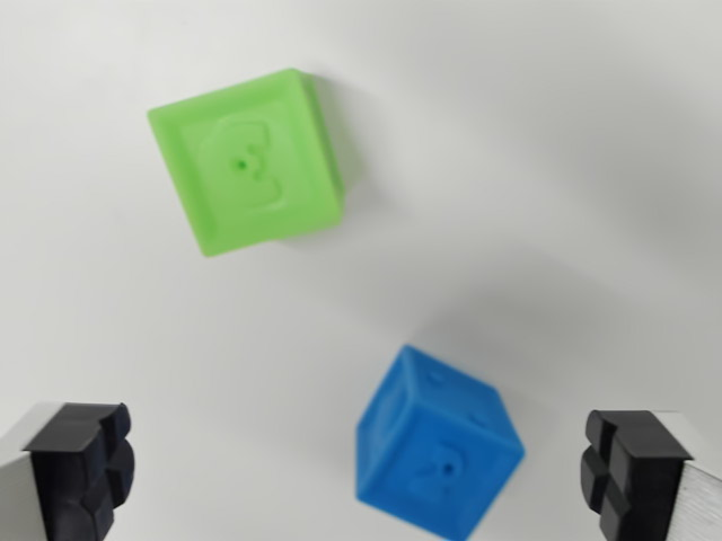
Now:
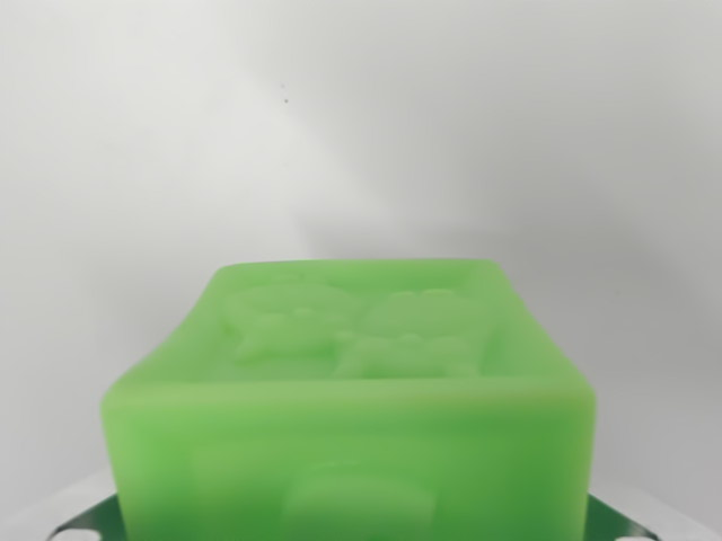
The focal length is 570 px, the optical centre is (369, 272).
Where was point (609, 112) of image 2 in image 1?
out of view
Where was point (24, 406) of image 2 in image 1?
[82, 268]
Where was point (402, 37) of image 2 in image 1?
out of view
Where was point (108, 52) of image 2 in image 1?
[76, 23]
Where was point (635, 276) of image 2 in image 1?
[435, 82]
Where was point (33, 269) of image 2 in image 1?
[65, 173]
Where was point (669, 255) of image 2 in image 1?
[452, 62]
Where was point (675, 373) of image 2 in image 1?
[483, 142]
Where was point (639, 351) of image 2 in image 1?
[455, 133]
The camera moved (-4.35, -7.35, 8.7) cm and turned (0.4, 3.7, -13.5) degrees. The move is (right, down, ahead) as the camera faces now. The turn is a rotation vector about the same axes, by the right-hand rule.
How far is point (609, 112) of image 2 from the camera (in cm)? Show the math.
Match in image 1: out of view, so can't triangulate
Depth by eye: about 14.7 cm
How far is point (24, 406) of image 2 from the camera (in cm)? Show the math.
Match in image 1: (82, 268)
Lens distortion: small
With the camera's turn undone = (82, 268) rotated by (-0.4, -3.7, 13.5) degrees = (44, 198)
Disparity in y = 198 - 406 = -208 px
Pixels from centre = 198 - 272 = -74 px
Depth = (focal length * move down - pixels from centre * move ahead) / disparity = (570 * (-7.35) - (-74) * 8.7) / (-208) = (-4189.5 - (-643.8)) / (-208) = -3545.7 / (-208) = 17.0 cm
